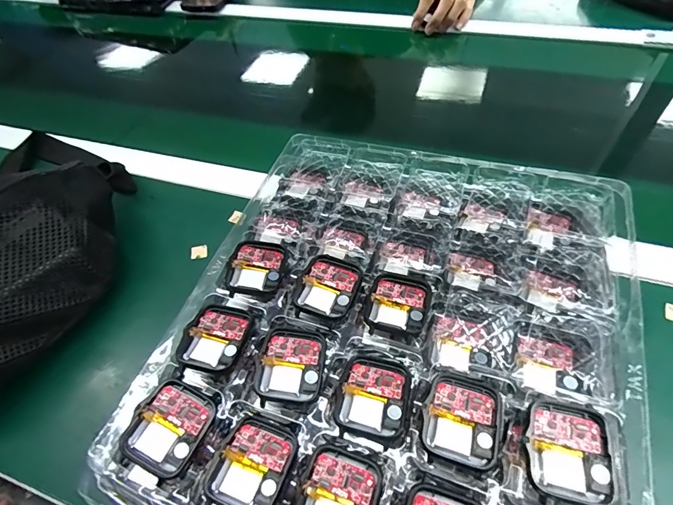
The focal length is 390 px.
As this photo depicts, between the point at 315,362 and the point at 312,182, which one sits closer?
the point at 315,362

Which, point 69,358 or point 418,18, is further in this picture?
point 418,18

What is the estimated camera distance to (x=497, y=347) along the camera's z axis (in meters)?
0.233

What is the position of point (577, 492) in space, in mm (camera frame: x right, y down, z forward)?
(111, 110, 180)

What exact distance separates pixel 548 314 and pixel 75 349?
0.360 m

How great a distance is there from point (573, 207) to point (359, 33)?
0.997m

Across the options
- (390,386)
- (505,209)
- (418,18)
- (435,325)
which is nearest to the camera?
(390,386)

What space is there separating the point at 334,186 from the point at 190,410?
0.194 meters

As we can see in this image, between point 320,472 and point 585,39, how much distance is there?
735 mm

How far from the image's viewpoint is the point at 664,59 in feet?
1.933

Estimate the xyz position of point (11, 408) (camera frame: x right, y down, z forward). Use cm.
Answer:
(-24.9, 12.0, 30.1)

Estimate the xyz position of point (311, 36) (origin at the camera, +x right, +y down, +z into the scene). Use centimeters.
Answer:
(-6.9, -59.7, 108.1)

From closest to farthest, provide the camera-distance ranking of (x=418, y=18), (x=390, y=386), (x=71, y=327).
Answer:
(x=390, y=386) < (x=71, y=327) < (x=418, y=18)

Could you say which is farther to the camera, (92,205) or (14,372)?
(92,205)

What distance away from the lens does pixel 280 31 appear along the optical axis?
103.0 centimetres

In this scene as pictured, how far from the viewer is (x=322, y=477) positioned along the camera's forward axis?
192 millimetres

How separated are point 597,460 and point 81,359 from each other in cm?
36.6

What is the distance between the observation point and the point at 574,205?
11.45 inches

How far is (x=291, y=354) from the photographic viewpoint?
23.2 cm

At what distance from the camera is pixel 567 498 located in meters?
0.180

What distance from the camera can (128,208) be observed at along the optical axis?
0.408 meters

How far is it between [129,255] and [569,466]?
1.197 feet

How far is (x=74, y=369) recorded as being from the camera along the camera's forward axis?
1.063 feet
